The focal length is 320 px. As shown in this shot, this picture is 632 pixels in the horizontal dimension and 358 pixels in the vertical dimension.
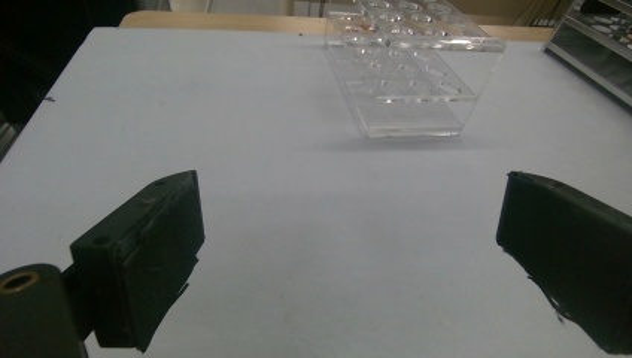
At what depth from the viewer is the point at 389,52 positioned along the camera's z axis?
0.194 meters

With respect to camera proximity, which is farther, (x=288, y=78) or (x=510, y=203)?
(x=288, y=78)

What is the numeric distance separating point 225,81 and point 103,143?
0.351 feet

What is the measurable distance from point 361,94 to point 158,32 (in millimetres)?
216

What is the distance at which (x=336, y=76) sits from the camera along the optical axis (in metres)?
0.296

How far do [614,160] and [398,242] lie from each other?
211 mm

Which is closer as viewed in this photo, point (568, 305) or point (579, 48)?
point (568, 305)

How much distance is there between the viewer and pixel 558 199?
0.077 meters

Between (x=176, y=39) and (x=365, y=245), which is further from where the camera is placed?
(x=176, y=39)

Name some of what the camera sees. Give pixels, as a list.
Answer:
- clear plastic rack [410, 73]

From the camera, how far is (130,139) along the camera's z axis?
8.22 inches

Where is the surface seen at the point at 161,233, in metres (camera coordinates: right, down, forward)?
(-0.033, 0.012, 0.070)

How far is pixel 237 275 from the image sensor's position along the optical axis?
15.4 centimetres

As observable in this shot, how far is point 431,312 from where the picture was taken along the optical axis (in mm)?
152

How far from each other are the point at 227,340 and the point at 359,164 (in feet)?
0.430

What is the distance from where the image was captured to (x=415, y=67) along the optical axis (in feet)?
0.702

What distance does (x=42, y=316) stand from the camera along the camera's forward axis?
0.049 meters

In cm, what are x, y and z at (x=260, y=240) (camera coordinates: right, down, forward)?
(-2.9, 3.2, 16.8)
